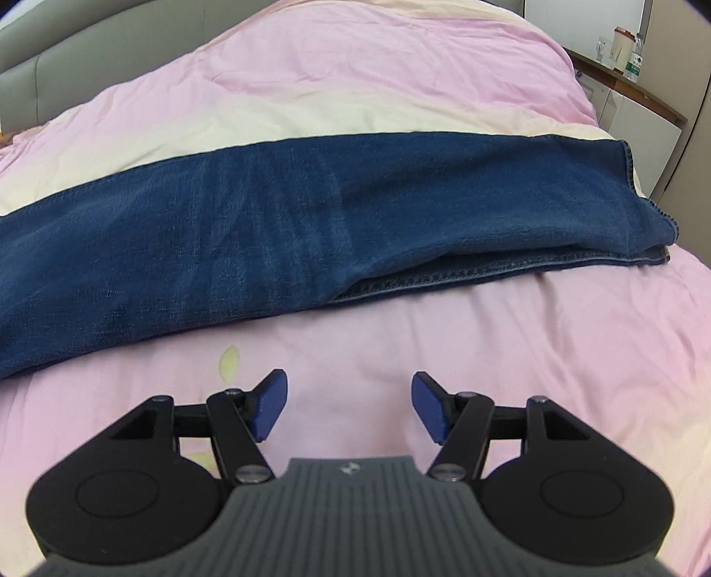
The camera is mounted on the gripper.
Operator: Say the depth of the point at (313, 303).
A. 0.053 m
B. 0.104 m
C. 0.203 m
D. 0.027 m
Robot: C
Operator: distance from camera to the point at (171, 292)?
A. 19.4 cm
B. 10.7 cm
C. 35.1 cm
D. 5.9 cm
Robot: A
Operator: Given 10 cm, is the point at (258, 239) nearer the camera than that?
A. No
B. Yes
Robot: A
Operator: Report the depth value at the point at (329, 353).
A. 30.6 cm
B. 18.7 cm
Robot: B
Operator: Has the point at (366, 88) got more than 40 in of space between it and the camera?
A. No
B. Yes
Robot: A
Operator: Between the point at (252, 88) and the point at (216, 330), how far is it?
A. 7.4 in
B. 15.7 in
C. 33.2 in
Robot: B
